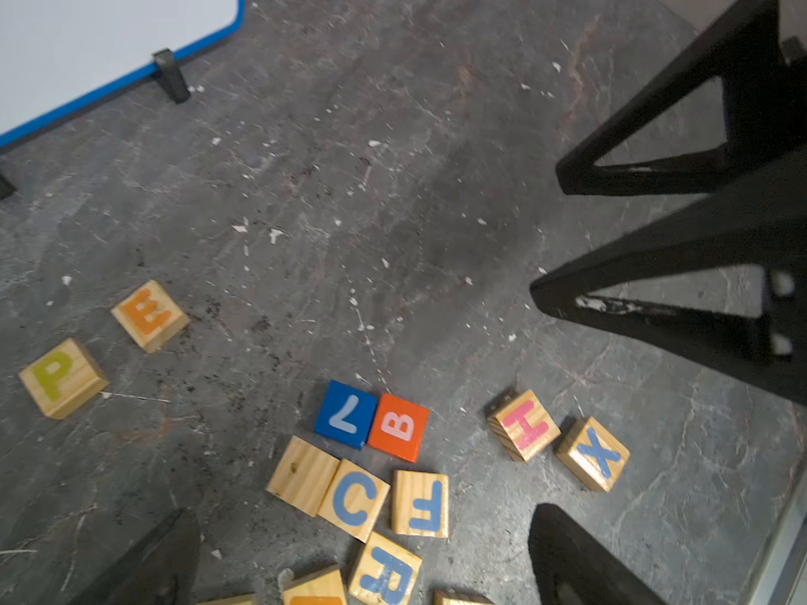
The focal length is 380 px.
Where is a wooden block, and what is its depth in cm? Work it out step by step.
Position in the image: (65, 379)
Opposite edges: (46, 354), (81, 405)
Apparent size = √((81 − 46)² + (405 − 354)²) = 62 px
Actual size ≈ 3.3 cm
Distance from the camera = focal length × actual size ÷ apparent size = 380 × 3.3 ÷ 62 = 20.2 cm
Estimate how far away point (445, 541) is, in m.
0.21
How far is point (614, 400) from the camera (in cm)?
25.3
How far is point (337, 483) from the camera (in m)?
0.20
